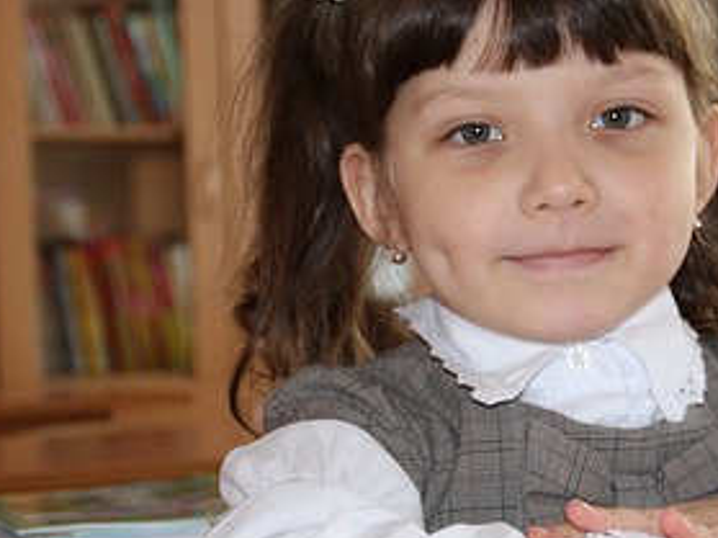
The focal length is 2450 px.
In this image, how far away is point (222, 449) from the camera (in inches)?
108

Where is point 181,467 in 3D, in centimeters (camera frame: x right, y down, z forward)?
(-18, 20, 251)

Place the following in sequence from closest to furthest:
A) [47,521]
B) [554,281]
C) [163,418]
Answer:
[554,281]
[47,521]
[163,418]

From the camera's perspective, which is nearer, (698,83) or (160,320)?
(698,83)

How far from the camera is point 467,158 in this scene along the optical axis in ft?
4.49

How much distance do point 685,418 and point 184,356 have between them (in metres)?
3.16

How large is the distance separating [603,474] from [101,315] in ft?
10.3

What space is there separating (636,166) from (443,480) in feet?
0.68

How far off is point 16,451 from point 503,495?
145 cm

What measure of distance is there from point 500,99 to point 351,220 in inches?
10.0

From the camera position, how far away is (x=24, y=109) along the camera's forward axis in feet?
14.3

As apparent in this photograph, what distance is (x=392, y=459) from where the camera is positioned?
1352 millimetres

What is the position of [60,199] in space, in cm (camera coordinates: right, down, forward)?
(-53, -12, 445)

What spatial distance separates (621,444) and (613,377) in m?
0.04

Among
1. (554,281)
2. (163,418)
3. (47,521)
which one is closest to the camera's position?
(554,281)

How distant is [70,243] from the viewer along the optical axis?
4.45 meters

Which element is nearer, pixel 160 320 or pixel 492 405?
pixel 492 405

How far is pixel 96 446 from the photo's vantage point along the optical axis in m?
2.80

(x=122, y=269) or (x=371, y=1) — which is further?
(x=122, y=269)

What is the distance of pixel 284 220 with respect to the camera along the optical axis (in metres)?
1.60

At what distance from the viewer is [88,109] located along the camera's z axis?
448 centimetres

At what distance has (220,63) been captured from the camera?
14.8 feet

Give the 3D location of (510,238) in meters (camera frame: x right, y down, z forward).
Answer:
(0.08, -0.02, 1.36)
